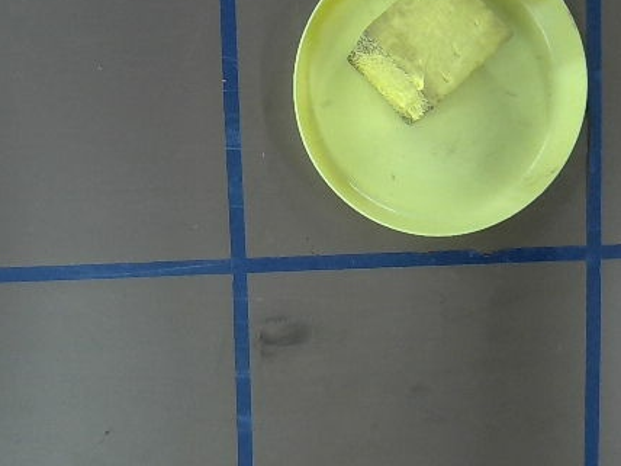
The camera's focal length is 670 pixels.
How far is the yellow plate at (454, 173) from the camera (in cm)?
42.2
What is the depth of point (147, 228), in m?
0.440
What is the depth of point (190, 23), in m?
0.429
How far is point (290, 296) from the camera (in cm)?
44.7
